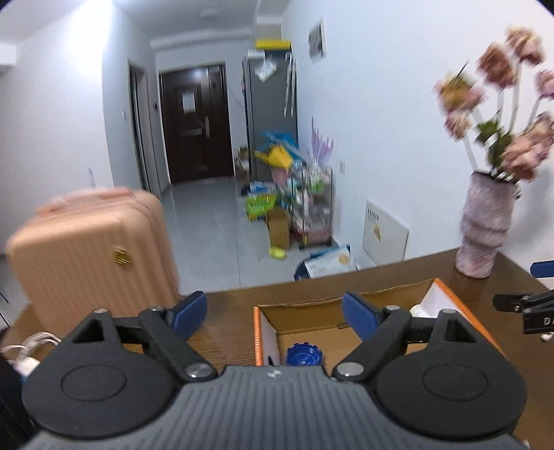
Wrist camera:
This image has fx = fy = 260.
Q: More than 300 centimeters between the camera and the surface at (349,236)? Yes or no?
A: No
